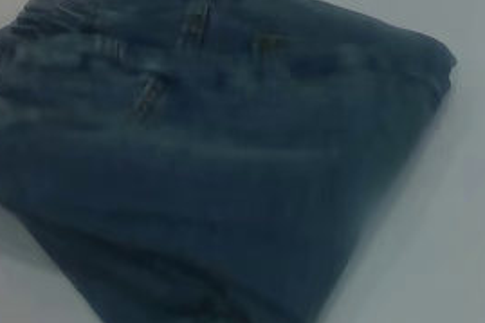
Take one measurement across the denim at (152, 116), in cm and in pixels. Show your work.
Actual size ~ 23.0 cm
Edges: (2, 31), (360, 234)
Size in the image = sqrt((360 - 2)**2 + (234 - 31)**2) = 412 px
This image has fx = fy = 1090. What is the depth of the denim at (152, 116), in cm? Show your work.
Depth = focal length * actual size / size in the image = 1090 * 23.0 / 412 = 60.8 cm
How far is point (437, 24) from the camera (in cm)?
70.8
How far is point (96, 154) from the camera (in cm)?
55.3
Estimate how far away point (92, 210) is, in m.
0.54
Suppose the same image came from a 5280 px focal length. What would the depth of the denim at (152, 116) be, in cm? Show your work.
Depth = focal length * actual size / size in the image = 5280 * 23.0 / 412 = 294.8 cm
